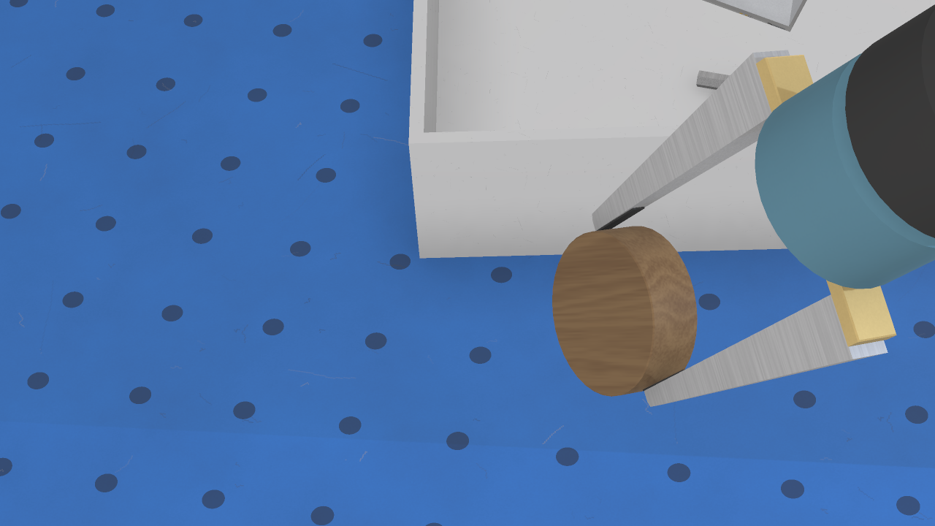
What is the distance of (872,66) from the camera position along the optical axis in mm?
640

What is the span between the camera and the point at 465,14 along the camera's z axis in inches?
42.48

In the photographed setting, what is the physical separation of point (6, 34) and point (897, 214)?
58.7cm

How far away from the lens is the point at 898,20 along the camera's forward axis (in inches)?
41.79

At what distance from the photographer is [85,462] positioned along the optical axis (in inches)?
35.79

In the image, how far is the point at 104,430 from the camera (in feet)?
3.017

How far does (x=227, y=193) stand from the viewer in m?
1.009

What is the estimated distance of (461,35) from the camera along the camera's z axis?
1069mm

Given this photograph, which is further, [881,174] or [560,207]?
[560,207]

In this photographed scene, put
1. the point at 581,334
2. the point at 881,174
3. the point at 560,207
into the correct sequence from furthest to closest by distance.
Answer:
the point at 560,207, the point at 581,334, the point at 881,174

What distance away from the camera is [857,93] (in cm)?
64.1

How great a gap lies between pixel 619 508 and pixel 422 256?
0.537 ft

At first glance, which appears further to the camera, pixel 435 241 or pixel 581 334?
pixel 435 241

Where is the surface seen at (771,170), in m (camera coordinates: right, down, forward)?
(0.096, -0.029, 0.674)

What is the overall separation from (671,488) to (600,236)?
0.479ft

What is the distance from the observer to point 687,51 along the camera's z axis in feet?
3.457

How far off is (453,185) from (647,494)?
16.3 cm

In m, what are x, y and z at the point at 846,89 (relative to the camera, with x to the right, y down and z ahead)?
(0.116, -0.053, 0.655)

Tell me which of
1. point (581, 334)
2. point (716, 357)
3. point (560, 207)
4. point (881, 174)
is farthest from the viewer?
point (560, 207)

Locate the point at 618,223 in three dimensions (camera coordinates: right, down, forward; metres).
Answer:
(0.056, -0.015, 0.798)

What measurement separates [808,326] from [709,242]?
10.34 inches

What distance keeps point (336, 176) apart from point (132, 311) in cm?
12.0
